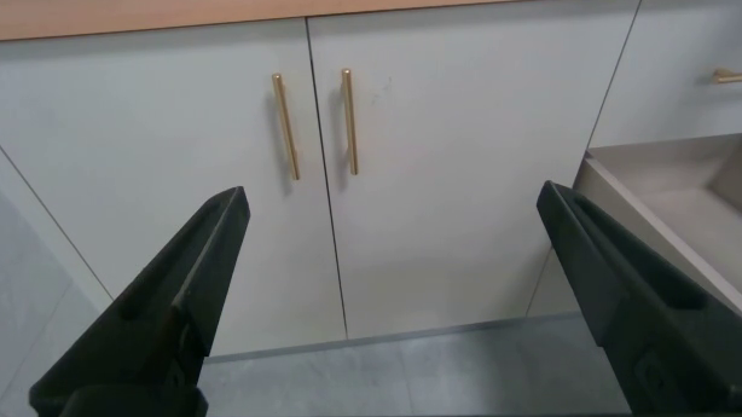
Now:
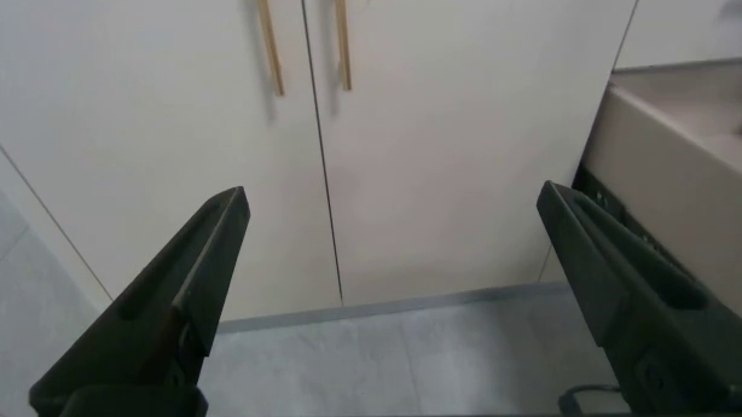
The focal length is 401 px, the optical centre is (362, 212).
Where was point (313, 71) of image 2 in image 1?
[324, 155]
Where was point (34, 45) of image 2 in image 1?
[88, 144]
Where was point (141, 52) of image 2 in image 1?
[177, 145]
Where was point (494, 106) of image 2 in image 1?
[484, 176]
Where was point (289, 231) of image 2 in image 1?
[300, 279]
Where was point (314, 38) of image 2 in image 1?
[326, 130]
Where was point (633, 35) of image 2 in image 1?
[606, 118]
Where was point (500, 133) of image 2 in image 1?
[489, 197]
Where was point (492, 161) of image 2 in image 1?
[482, 219]
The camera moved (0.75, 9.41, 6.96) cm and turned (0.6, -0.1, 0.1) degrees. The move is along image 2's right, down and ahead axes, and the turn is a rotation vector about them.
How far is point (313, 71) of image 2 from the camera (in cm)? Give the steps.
In image 1: (324, 155)
Lens distortion: small
Corrected for the turn = (324, 155) rotated by (-0.6, 0.1, -0.1) degrees = (325, 159)
Shift in y = 159 - 71 = 88 px
Pixels from centre = 159 - 212 = -53 px
Depth = (focal length × move down - pixels from centre × move ahead) / shift = (401 × 9.41 - (-53) × 6.96) / 88 = (3773.41 - (-368.88)) / 88 = 4142.29 / 88 = 47.1 cm
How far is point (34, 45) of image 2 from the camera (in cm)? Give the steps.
In image 1: (88, 144)
Lens distortion: small
Corrected for the turn = (88, 144) rotated by (-0.6, 0.1, -0.1) degrees = (89, 149)
Shift in y = 149 - 45 = 104 px
Pixels from centre = 149 - 212 = -63 px
Depth = (focal length × move down - pixels from centre × move ahead) / shift = (401 × 9.41 - (-63) × 6.96) / 104 = (3773.41 - (-438.48)) / 104 = 4211.89 / 104 = 40.5 cm
